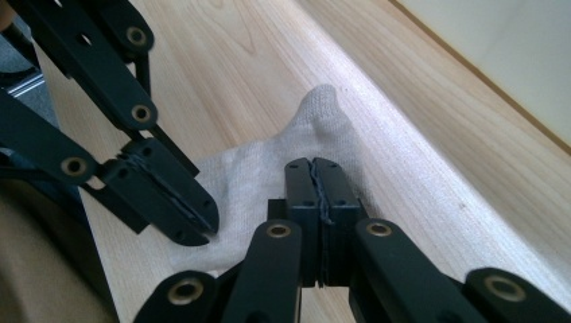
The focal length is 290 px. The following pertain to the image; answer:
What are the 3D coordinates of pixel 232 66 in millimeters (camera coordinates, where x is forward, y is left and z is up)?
(177, 32, 57)

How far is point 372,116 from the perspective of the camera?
15.3cm

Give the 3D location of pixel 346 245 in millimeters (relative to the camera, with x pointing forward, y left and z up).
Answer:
(63, -13, -18)

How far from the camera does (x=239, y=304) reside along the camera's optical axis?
0.04 metres

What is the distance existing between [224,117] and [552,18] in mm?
145

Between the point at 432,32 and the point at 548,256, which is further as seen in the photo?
the point at 432,32

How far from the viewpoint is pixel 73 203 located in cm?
23.2

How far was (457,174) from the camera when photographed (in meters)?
0.14

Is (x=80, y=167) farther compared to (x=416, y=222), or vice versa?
(x=416, y=222)

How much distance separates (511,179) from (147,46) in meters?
0.16

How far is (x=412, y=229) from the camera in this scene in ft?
0.43

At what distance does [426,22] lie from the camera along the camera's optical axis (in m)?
0.16

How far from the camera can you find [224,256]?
115 millimetres

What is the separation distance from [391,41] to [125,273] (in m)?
0.19

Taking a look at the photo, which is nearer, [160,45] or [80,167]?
[80,167]

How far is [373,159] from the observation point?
144mm

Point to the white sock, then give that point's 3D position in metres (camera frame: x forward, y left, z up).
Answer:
[256,182], at (0.107, 0.010, -0.008)

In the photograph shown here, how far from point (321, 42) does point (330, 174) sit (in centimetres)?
12.3
